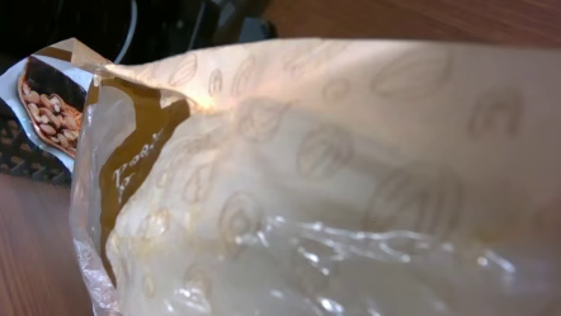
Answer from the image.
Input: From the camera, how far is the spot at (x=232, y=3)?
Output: Approximately 0.447 m.
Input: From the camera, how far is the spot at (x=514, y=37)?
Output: Approximately 0.362 m.
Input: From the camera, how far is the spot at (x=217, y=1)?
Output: Approximately 0.431 m.
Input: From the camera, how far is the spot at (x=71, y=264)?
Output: Approximately 0.493 m.
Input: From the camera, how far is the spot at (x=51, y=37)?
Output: Approximately 0.180 m.
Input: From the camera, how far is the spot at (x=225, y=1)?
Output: Approximately 0.438 m.
